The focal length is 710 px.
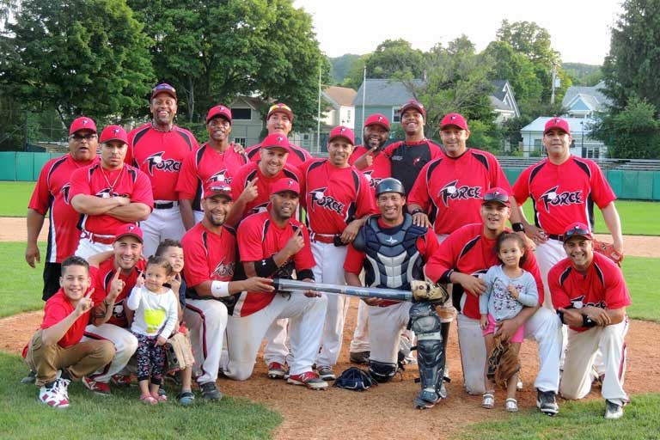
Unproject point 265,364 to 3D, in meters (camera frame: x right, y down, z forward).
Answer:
(-0.60, 1.35, 6.64)

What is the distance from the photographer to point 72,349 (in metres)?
5.21

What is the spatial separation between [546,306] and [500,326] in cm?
120

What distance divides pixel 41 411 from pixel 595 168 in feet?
16.2

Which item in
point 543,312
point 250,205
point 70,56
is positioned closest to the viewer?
point 543,312

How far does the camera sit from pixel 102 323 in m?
5.39

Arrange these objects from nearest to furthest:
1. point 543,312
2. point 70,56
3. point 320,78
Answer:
1. point 543,312
2. point 70,56
3. point 320,78

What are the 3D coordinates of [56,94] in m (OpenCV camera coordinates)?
(-15.62, -7.19, 40.59)

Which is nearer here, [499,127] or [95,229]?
[95,229]

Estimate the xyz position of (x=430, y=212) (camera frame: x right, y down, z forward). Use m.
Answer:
(0.94, -0.07, 6.69)

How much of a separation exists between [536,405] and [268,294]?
92.4 inches

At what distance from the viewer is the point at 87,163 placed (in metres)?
6.19

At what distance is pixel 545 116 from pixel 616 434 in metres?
60.2

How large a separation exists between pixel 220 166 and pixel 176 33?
41058 mm

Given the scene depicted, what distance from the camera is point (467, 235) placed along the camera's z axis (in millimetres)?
5801

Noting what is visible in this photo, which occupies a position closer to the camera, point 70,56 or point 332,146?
point 332,146

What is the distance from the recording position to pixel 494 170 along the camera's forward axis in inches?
255

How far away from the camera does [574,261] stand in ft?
17.5

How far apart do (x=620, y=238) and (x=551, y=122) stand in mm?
1174

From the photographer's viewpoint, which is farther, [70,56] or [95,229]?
[70,56]

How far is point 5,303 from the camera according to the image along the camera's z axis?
28.1 ft

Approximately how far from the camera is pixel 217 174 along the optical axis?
263 inches

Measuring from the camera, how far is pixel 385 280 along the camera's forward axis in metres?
6.04
